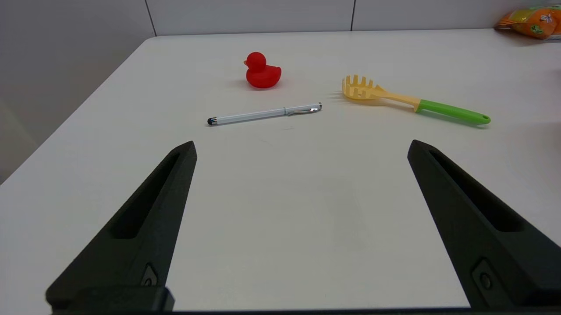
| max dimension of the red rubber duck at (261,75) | 52 mm |
